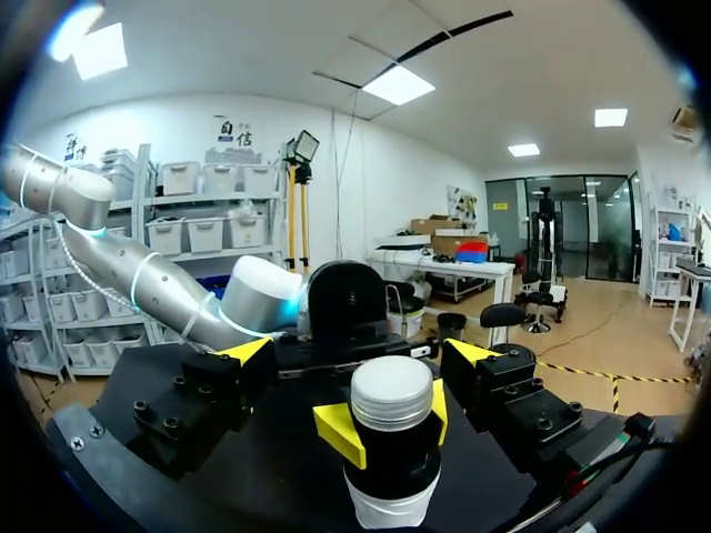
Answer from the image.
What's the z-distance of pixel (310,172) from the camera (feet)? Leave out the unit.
5.7
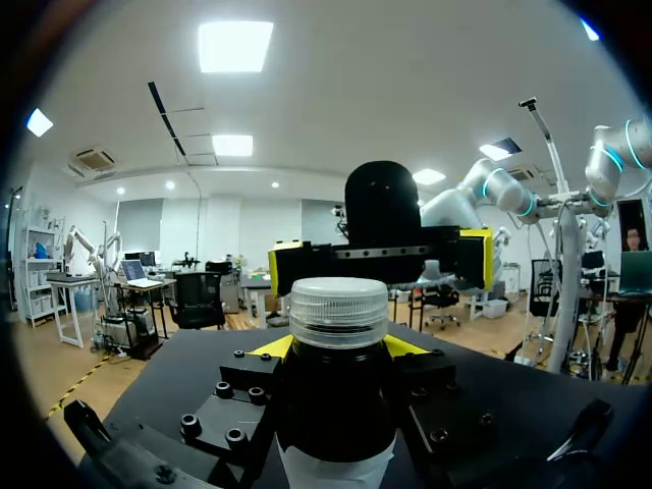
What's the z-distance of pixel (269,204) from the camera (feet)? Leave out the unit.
10.9
